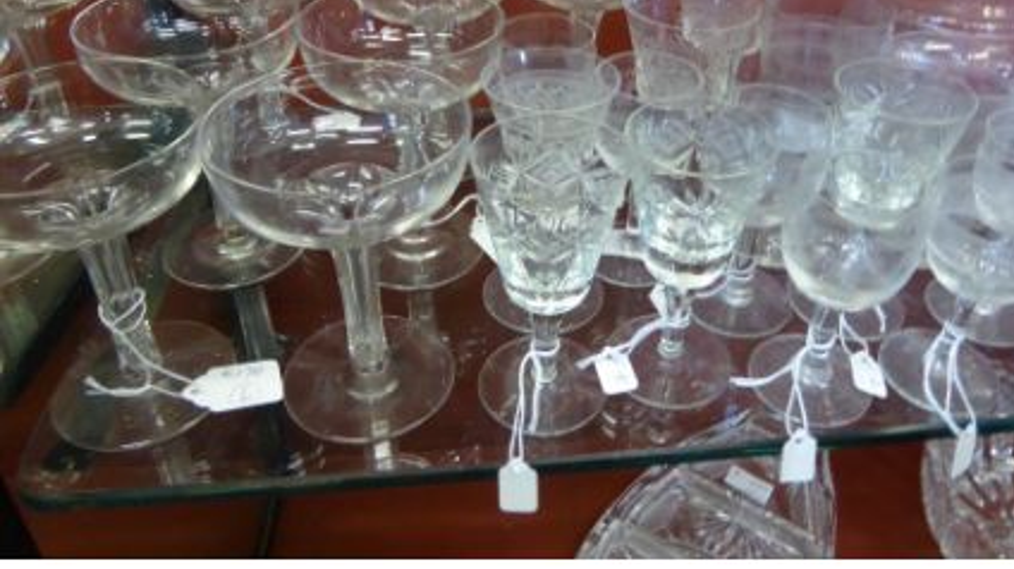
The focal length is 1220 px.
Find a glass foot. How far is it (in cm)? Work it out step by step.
Location: (137, 410)
Edge pixels: (58, 431), (230, 345)
Size in pixels = sqrt((230 - 58)**2 + (431 - 345)**2) = 192 px
True size ~ 6.6 cm
Distance = focal length * true size / size in pixels = 1220 * 6.6 / 192 = 41.9 cm
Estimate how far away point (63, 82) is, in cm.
43.8
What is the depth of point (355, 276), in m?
0.415
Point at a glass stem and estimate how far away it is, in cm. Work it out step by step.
Location: (364, 319)
Edge pixels: (355, 247), (374, 395)
Size in pixels = sqrt((374 - 355)**2 + (395 - 247)**2) = 149 px
True size ~ 5.2 cm
Distance = focal length * true size / size in pixels = 1220 * 5.2 / 149 = 42.6 cm
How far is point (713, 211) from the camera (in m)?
0.406
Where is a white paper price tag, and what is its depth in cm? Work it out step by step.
Location: (237, 386)
Edge pixels: (182, 393), (281, 381)
Size in pixels = sqrt((281 - 182)**2 + (393 - 381)**2) = 100 px
True size ~ 3.4 cm
Distance = focal length * true size / size in pixels = 1220 * 3.4 / 100 = 41.5 cm
